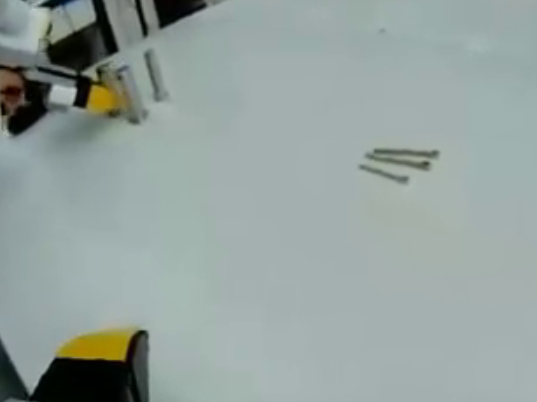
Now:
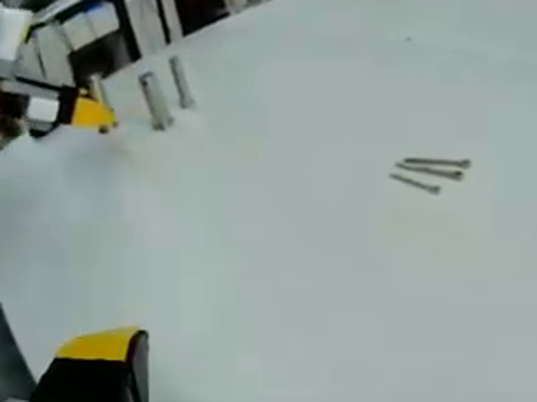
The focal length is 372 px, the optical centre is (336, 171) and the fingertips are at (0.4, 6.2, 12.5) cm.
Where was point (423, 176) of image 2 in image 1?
[392, 166]
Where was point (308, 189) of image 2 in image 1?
[282, 181]
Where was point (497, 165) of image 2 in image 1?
[473, 157]
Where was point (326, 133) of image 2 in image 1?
[299, 125]
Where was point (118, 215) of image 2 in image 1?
[99, 208]
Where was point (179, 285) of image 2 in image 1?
[161, 279]
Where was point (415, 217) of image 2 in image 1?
[392, 210]
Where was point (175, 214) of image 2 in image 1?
[154, 206]
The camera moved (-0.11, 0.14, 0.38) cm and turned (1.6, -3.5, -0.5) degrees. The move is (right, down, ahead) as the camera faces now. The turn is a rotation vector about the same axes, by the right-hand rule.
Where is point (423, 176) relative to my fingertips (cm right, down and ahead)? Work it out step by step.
In image 1: (392, 166)
Lens distortion: small
Corrected for the turn = (392, 166) rotated by (-1.6, 3.5, 0.5) degrees = (415, 177)
Disparity in x = 415 - 423 = -8 px, too small to triangulate
Estimated depth ≈ 27.5 cm
Right of the camera = (x - centre x) · depth / focal length = (423 - 336) · 27.5 / 372 = 6.4 cm
Down from the camera = (y - centre y) · depth / focal length = (176 - 171) · 27.5 / 372 = 0.4 cm
From the fingertips = (right, down, depth) - fingertips = (6.4, 0.4, 27.5) - (0.4, 6.2, 12.5) = (6.0, -5.8, 15.0) cm
Between the fingers? no
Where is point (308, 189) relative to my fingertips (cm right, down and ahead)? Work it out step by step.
In image 1: (282, 181)
Lens distortion: small
Corrected for the turn = (282, 181) rotated by (-1.6, 3.5, 0.5) degrees = (305, 191)
Disparity in x = 305 - 308 = -3 px, too small to triangulate
Estimated depth ≈ 27.6 cm
Right of the camera = (x - centre x) · depth / focal length = (308 - 336) · 27.6 / 372 = -2.1 cm
Down from the camera = (y - centre y) · depth / focal length = (189 - 171) · 27.6 / 372 = 1.3 cm
From the fingertips = (right, down, depth) - fingertips = (-2.1, 1.3, 27.6) - (0.4, 6.2, 12.5) = (-2.5, -4.9, 15.1) cm
Between the fingers? no
